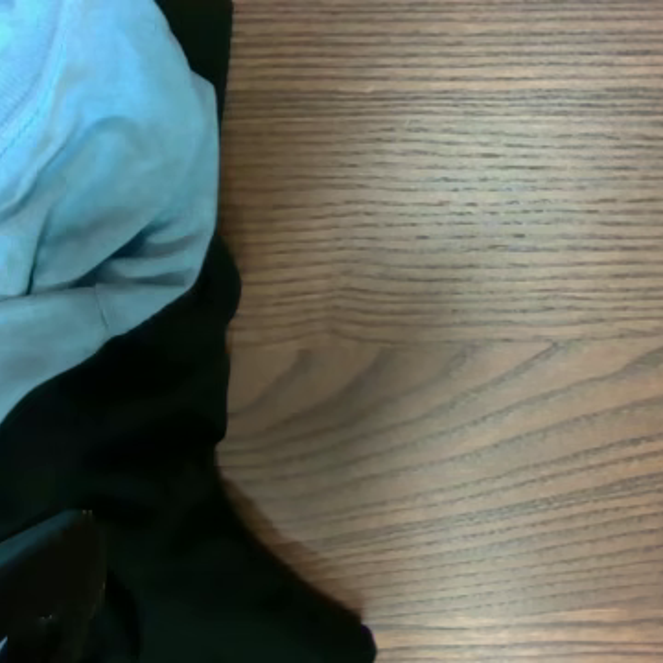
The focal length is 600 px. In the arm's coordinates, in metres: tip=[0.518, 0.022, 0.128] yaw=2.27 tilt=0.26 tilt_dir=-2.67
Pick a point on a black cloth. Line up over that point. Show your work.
Black cloth: at (102, 444)
Going straight down, the gripper lands at: (369, 351)
Gap right in the image ≈ -0.090 m
Gap up in the image ≈ -0.026 m
Image right, in the arm's axes = (cos(yaw), sin(yaw)) = (cos(2.27), sin(2.27)) = (-0.644, 0.765)
Image up, in the arm's axes = (-sin(yaw), cos(yaw)) = (-0.765, -0.644)
Move = gap right · image right + gap up · image up = -0.090 · (-0.644, 0.765) + (-0.026) · (-0.765, -0.644) = (0.078, -0.052) m
Target = tip + move = (0.518, 0.022) + (0.078, -0.052) = (0.596, -0.030) m
Distance to move = √(0.078² + (-0.052)²) = 0.094 m
Lined up before the move (within 0.02 m)? 0.094 ≥ 0.02, so no
